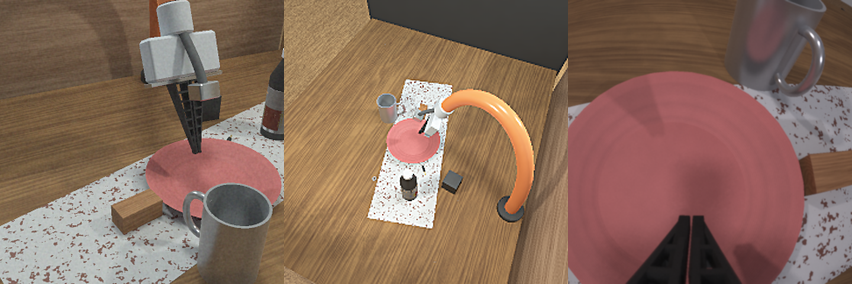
Distance from the surface at (798, 101) to the block at (830, 171) in inches? Round it. Just the number.
=> 4
depth from camera for the block at (830, 171)
Report lengths in inches. Round it. Just the number.
=> 5
Compare the plate at (671, 172) with the surface at (636, 3): which one is closer to the camera?
=> plate at (671, 172)
Depth reading at the mug at (774, 44) in inches? Round it. Just the number.
=> 5
I'd like the distance from the camera to the surface at (705, 133). Report lengths in inches. Round it. Just the number.
=> 6
